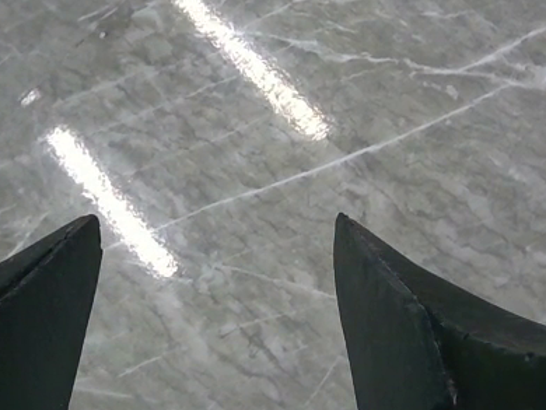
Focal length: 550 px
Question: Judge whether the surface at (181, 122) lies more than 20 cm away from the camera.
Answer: yep

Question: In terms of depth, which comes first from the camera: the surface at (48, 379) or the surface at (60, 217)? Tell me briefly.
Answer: The surface at (48, 379) is closest.

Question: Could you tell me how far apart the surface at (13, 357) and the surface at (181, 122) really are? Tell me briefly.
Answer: Looks like 27.3 cm.

